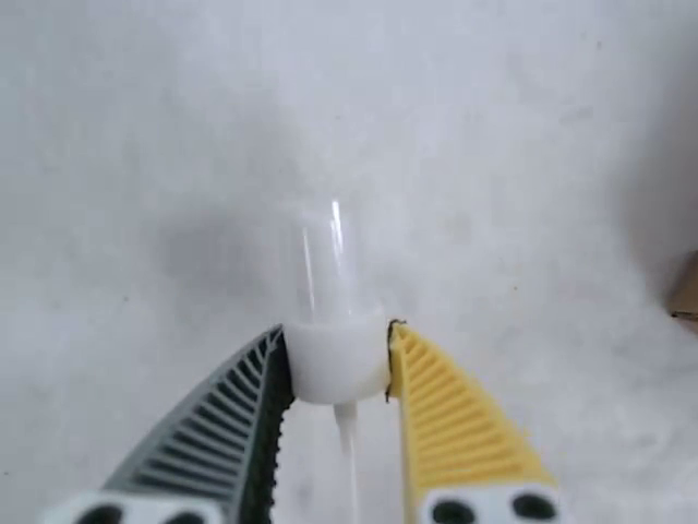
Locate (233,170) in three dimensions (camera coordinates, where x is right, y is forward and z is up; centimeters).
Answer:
(-3.3, 13.9, 2.6)

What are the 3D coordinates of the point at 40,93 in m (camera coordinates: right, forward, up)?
(-0.083, 0.131, 0.045)

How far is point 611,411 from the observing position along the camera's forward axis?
160 mm

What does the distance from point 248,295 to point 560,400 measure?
0.339 ft

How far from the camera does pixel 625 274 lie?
0.158m

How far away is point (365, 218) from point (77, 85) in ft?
0.282

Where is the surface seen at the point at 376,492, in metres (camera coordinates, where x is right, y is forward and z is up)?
(0.008, 0.150, -0.070)

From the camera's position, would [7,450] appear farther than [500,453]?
Yes

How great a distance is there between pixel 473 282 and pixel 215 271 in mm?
77

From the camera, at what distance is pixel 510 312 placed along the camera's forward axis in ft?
0.503

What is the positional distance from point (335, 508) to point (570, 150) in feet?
0.428

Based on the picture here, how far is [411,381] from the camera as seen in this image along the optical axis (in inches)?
4.23

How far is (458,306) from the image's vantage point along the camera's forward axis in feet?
0.495

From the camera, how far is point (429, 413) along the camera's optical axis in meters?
0.098

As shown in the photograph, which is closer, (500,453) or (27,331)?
(500,453)

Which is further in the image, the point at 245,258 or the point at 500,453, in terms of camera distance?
the point at 245,258

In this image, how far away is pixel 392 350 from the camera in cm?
12.1

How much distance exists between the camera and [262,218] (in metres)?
0.141

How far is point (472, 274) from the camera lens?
151 millimetres

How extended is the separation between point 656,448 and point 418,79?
14.2cm

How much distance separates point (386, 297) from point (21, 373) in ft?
0.339
